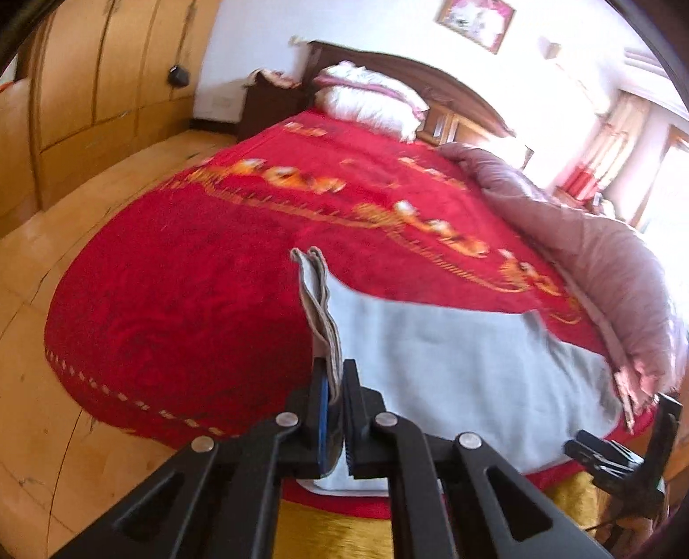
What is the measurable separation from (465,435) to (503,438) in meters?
0.202

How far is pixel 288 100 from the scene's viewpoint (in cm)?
148.1

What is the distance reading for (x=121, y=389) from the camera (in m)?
0.127

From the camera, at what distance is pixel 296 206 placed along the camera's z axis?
1.175 ft

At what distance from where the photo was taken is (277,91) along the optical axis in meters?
1.441

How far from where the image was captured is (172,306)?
186 millimetres

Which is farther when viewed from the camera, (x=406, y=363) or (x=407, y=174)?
(x=407, y=174)

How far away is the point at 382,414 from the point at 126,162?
1.994 metres

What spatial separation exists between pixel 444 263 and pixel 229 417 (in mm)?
344

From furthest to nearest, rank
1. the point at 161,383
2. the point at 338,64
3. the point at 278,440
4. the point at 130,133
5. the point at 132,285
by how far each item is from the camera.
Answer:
the point at 338,64
the point at 130,133
the point at 132,285
the point at 161,383
the point at 278,440

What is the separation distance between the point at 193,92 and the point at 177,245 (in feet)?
7.809

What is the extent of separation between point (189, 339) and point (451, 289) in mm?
301

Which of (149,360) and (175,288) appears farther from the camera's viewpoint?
(175,288)

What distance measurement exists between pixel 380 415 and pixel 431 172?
3.384ft

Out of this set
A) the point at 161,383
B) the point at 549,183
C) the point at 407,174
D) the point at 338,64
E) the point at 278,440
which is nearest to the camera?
the point at 278,440

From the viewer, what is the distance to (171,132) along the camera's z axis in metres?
1.632

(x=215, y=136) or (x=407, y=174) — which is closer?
(x=407, y=174)

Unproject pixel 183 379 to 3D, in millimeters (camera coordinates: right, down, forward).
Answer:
(-110, 67, 152)

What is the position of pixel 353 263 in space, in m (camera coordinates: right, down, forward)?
(0.011, -0.018, 0.301)

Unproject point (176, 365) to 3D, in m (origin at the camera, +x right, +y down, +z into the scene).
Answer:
(-0.117, 0.059, 0.156)

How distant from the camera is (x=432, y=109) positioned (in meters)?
1.724

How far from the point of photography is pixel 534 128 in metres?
1.799

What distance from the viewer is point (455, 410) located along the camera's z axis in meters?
0.201
